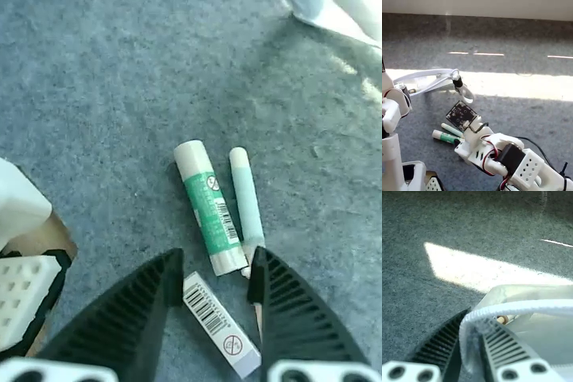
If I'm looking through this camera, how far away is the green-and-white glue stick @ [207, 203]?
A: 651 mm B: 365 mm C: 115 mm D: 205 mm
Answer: D
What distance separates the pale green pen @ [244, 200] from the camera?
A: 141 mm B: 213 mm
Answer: B
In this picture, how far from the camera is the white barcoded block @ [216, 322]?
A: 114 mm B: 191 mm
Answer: B
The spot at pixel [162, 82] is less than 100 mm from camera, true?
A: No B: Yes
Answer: A
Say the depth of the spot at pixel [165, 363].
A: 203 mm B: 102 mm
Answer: A
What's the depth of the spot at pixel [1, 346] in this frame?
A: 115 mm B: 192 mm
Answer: B
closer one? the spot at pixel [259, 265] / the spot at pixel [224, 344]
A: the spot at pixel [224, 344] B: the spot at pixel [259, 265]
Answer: B
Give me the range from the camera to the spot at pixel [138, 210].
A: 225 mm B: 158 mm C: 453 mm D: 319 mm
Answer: A
